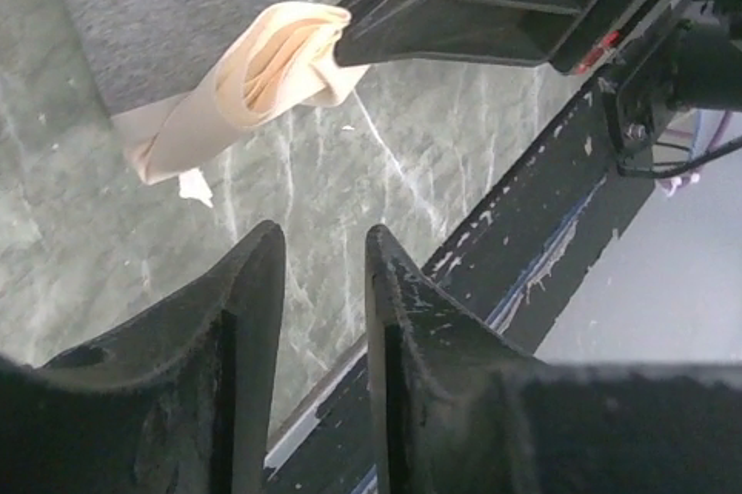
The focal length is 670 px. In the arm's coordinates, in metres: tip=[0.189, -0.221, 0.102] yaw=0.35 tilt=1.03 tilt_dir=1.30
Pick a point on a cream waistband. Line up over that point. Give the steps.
Cream waistband: pixel (276, 65)
Going straight down, the gripper lands at: (129, 182)
Error right in the picture ≈ 0.014 m
Error up in the picture ≈ 0.038 m
Picture right, in the arm's axes = (cos(yaw), sin(yaw)) = (cos(0.35), sin(0.35)) = (0.939, 0.343)
Picture up, in the arm's axes = (-sin(yaw), cos(yaw)) = (-0.343, 0.939)
Move = error right · picture right + error up · picture up = 0.014 · (0.939, 0.343) + 0.038 · (-0.343, 0.939) = (0.000, 0.040) m
Target = tip + move = (0.189, -0.221) + (0.000, 0.040) = (0.189, -0.181) m
Distance to move = √(0.000² + 0.040²) = 0.040 m
Lined up to begin with (within 0.02 m)? 0.040 ≥ 0.02, so no
